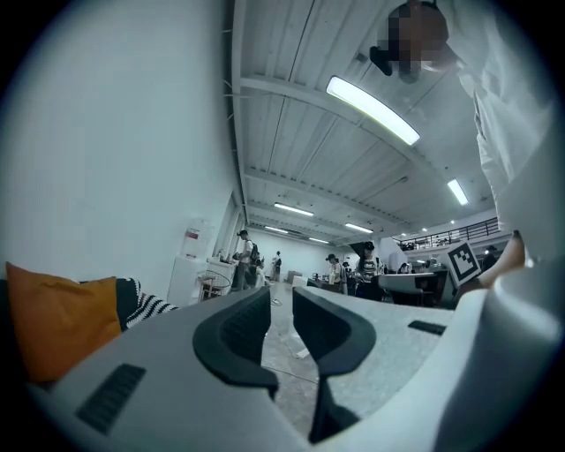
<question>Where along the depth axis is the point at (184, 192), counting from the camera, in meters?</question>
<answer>Roughly 1.139 meters.</answer>
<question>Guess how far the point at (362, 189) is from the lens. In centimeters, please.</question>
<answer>Roughly 259.5 centimeters from the viewpoint.</answer>
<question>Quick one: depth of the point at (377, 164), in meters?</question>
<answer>That's 1.858 meters.</answer>
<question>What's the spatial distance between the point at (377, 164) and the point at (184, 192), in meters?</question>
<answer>~2.804 meters</answer>
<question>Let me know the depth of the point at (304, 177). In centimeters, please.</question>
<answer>Roughly 271.9 centimeters.</answer>
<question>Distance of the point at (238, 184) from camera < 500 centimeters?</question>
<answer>Yep.</answer>
